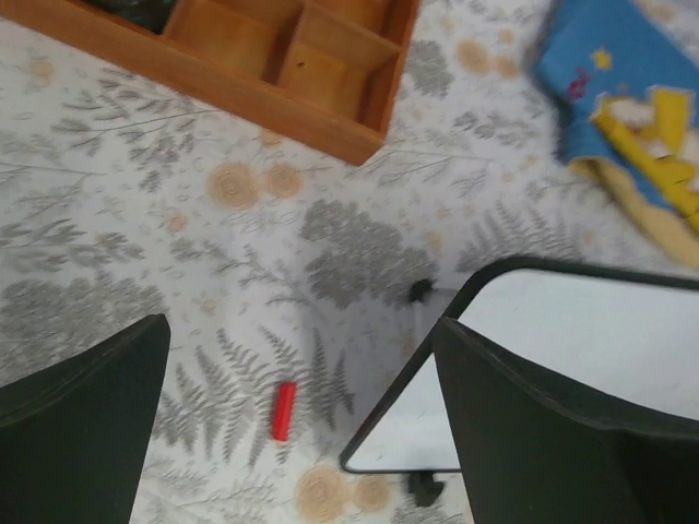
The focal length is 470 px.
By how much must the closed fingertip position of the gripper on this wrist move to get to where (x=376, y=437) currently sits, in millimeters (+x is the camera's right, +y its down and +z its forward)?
(31, 88, 142)

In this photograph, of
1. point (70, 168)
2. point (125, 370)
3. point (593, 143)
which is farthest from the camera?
point (593, 143)

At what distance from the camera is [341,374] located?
359 millimetres

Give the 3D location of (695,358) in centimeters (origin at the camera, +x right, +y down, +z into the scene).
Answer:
(20.1, 5.7, 28.9)

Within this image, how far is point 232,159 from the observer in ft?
1.173

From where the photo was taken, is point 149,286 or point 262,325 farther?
point 262,325

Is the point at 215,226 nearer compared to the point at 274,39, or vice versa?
the point at 215,226

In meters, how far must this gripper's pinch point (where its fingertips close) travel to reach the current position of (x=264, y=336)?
0.201

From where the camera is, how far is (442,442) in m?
0.316

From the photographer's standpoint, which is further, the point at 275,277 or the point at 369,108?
the point at 369,108

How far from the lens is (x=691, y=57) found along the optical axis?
0.626 metres

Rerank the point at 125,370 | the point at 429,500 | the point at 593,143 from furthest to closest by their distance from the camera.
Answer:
the point at 593,143
the point at 429,500
the point at 125,370

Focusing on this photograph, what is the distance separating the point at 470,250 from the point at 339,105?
17.2 centimetres

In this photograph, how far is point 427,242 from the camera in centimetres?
41.3

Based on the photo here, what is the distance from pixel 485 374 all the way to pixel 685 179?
544 millimetres

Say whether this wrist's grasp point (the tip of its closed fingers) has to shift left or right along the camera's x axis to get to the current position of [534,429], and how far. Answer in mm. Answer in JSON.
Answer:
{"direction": "right", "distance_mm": 48}

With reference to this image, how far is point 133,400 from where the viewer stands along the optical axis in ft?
0.372

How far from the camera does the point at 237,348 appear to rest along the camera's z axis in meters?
0.331

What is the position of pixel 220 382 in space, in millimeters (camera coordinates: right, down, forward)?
(-91, 85, 322)

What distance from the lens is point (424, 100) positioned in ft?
1.456

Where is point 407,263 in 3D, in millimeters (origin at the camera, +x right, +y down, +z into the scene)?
(48, 1, 402)

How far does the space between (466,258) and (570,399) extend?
348mm

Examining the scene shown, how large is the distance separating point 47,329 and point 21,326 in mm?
15

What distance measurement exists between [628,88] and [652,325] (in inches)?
15.41

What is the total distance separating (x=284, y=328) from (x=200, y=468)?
0.112 meters

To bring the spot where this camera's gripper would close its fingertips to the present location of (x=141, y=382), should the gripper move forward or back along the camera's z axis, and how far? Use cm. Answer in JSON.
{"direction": "back", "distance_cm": 3.0}

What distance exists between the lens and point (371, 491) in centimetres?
35.1
